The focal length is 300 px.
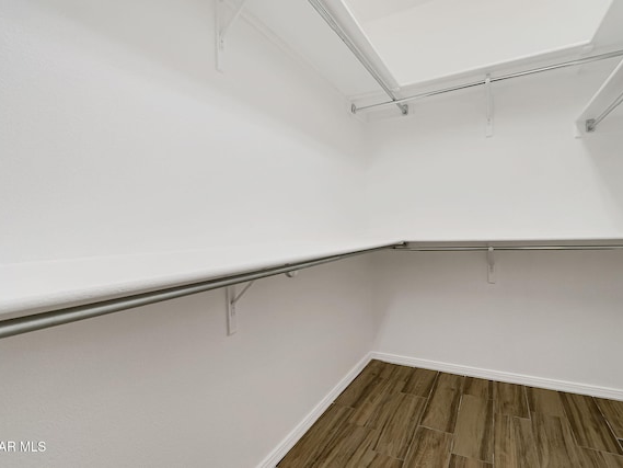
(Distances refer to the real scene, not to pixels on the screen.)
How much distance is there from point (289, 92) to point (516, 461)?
1931mm

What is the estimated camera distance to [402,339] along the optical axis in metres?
2.19

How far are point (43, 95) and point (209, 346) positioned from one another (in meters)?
0.80

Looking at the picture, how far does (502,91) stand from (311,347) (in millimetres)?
1929

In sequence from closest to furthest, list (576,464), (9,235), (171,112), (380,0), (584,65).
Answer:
(9,235) → (171,112) → (576,464) → (584,65) → (380,0)

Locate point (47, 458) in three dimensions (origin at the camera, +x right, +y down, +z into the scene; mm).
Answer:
(-557, 474, 653)

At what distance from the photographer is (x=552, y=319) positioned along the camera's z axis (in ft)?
5.82

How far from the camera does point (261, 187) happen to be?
1260mm

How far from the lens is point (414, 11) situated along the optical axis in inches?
84.8

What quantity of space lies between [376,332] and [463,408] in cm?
76

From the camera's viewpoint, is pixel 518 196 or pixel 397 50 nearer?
pixel 518 196

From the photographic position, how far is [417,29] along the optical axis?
2143mm

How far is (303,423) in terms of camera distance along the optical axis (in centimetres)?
148

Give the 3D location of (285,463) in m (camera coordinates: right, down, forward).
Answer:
(-0.11, 0.98, 1.30)

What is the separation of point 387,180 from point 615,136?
4.17 feet

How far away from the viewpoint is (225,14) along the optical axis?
110cm

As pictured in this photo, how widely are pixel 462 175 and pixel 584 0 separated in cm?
113

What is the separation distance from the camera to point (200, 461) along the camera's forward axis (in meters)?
0.99

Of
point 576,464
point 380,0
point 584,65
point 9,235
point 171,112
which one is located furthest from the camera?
point 380,0

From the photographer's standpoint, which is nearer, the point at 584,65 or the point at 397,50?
the point at 584,65

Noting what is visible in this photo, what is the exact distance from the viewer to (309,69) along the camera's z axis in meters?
1.63

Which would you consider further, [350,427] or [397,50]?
[397,50]

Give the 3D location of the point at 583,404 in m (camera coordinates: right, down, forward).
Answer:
(1.49, 0.94, 1.61)
